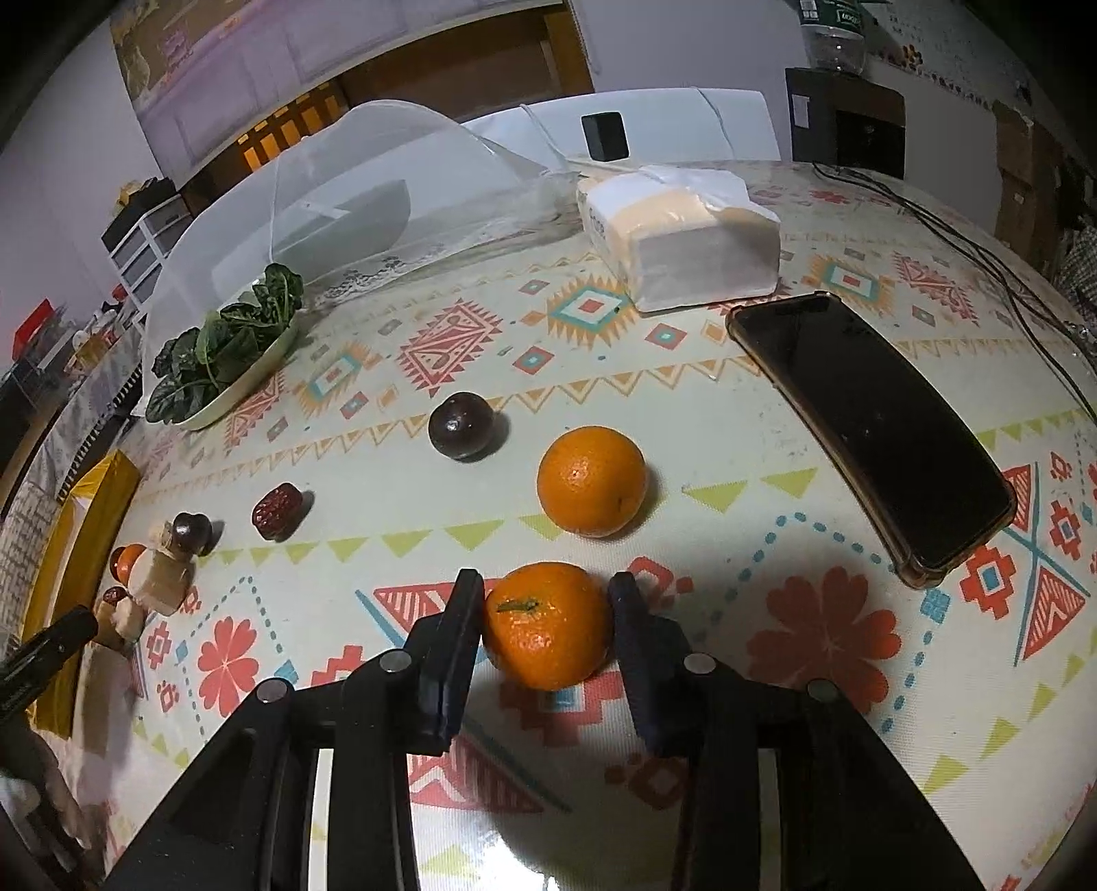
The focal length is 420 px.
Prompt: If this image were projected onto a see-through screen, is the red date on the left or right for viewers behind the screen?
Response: right

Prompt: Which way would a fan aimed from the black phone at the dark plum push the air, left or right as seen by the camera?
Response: left

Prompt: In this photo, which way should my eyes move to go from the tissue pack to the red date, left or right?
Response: left

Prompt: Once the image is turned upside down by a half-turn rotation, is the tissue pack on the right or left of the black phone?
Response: right

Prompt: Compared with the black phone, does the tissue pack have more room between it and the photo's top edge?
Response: no

